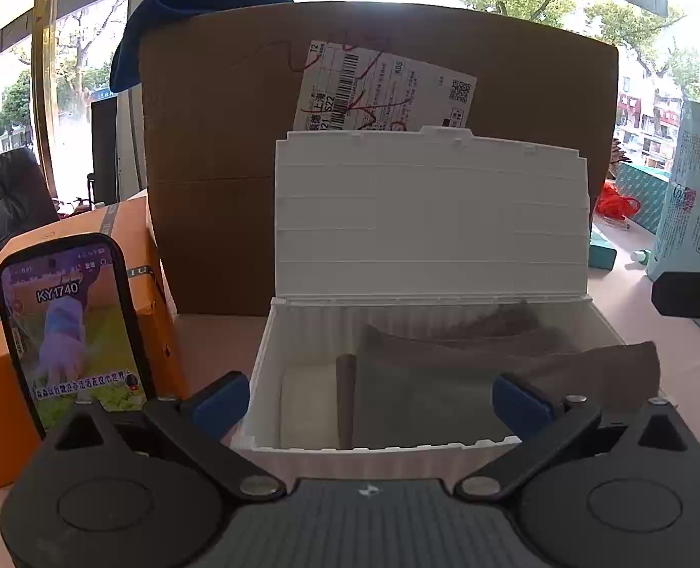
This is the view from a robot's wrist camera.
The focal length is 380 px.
The open white box seen at [317, 341] to point [72, 112], how far? In mm, please. Just the number.
Answer:
2887
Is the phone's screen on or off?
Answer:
The phone's screen is on and showing a picture.
Along the viewing direction, how far away is point [234, 44]? In mm, please. Just the number.
Answer:
243
How far is the open white box seen at [317, 341] from where the picture was taken? In mm, please. Just the number.
Answer:
233
How far away from the viewer does point [72, 112] sit? In mm, please. Just the number.
Answer:
1942
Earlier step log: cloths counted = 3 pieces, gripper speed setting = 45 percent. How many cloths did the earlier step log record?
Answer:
3 pieces
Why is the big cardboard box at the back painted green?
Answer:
It isn't green; it's brown.
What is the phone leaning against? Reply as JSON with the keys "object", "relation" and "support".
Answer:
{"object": "phone", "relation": "leaning against", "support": "orange box"}
